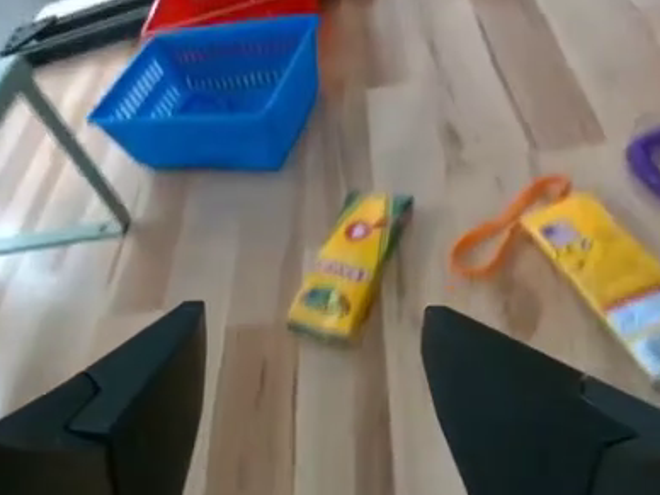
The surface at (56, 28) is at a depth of 63.6cm.
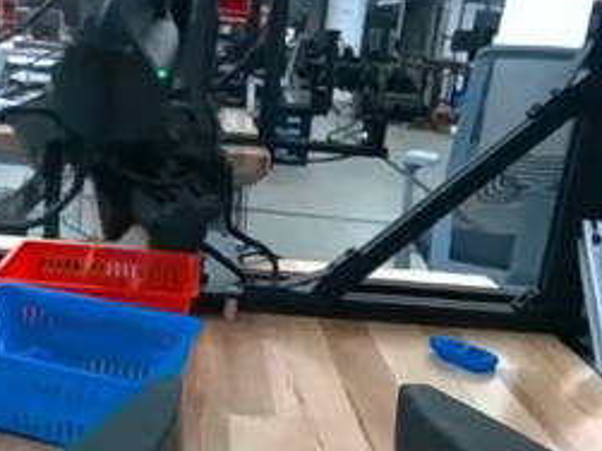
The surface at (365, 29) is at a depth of 396.4cm.
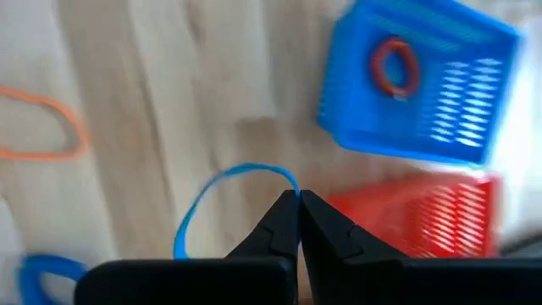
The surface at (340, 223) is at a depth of 7.5cm.
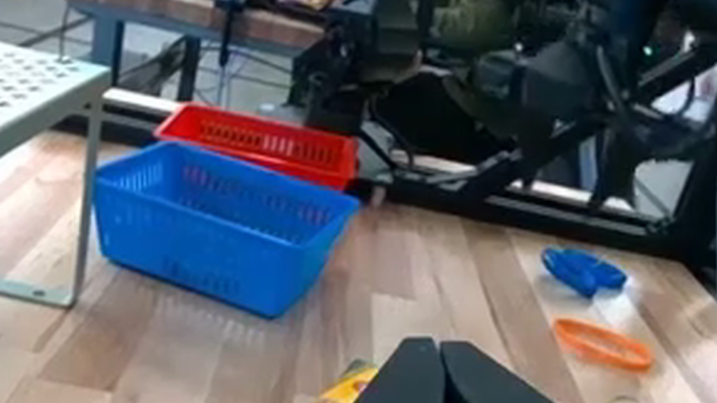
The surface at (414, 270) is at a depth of 71.0cm.
